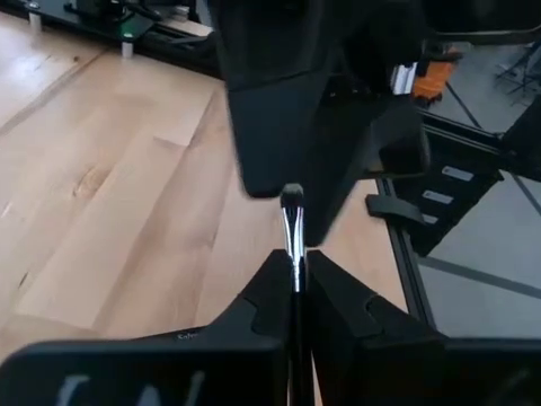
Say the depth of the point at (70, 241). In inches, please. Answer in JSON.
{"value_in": 8.9}

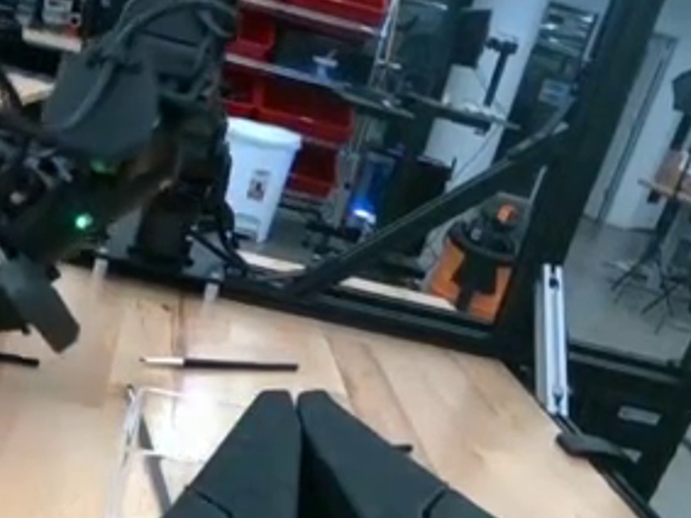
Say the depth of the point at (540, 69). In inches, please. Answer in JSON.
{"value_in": 181.2}

